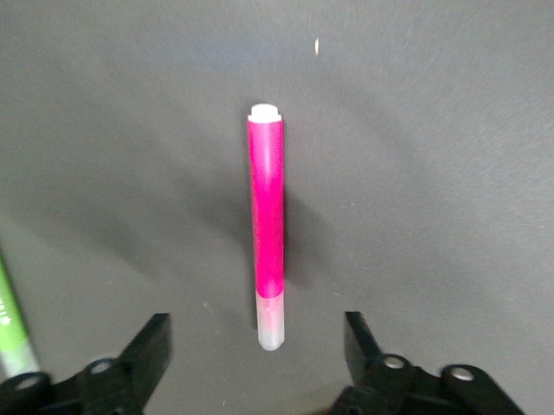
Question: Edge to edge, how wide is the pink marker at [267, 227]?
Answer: Approx. 0.6 inches

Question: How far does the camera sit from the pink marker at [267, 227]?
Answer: Approx. 6.6 inches

